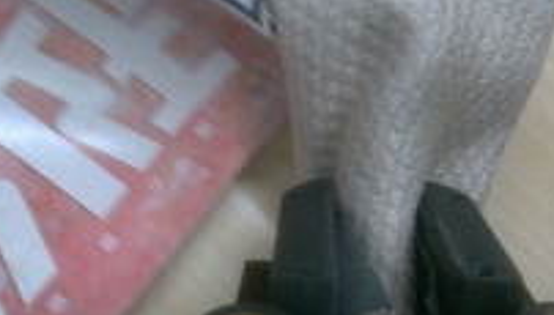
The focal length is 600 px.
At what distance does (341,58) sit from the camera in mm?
92

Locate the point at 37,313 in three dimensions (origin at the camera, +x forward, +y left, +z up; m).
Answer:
(0.109, 0.043, -0.028)

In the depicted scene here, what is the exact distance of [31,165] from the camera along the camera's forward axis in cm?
11.3

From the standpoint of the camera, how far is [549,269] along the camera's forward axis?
0.415ft

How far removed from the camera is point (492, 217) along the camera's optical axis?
124 mm

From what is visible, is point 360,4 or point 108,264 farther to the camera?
point 108,264

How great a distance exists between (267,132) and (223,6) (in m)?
0.028

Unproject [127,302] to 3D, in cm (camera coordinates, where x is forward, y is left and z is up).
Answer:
(11.2, 2.8, -2.7)

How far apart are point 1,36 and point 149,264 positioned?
0.050 metres

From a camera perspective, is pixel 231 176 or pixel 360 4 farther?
pixel 231 176

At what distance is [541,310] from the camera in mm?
69

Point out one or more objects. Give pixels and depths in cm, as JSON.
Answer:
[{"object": "cloth", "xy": [423, 26], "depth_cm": 8.8}]

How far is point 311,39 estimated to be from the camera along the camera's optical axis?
93 mm

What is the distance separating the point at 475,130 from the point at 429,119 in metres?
0.016

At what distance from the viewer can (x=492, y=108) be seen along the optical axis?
0.102 m

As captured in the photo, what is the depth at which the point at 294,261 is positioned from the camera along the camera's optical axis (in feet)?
0.251
